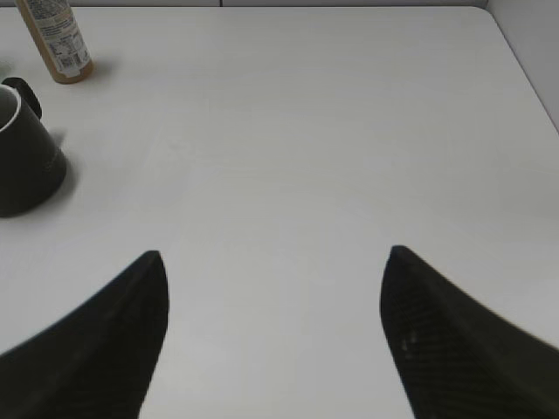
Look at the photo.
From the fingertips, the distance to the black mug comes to 335 mm.
